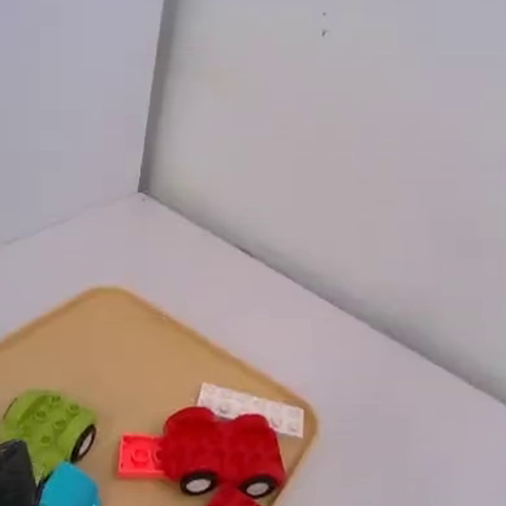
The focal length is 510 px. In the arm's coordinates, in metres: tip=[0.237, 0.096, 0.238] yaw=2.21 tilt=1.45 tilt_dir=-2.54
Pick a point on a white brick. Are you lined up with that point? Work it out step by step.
White brick: pixel (251, 406)
Where the gripper would land if lowered vertically: below the image
Offset right in the image ≈ 0.048 m
Offset up in the image ≈ 0.256 m
Image right, in the arm's axes = (cos(yaw), sin(yaw)) = (cos(2.21), sin(2.21)) = (-0.597, 0.803)
Image up, in the arm's axes = (-sin(yaw), cos(yaw)) = (-0.803, -0.597)
Move = offset right * image right + offset up * image up = 0.048 * (-0.597, 0.803) + 0.256 * (-0.803, -0.597) = (-0.234, -0.114) m
Goal = tip + move = (0.237, 0.096) + (-0.234, -0.114) = (0.003, -0.018) m
Length of the move = sqrt((-0.234)^2 + (-0.114)^2) = 0.260 m
Lined up (within 0.02 m)? 0.260 >= 0.02, so no
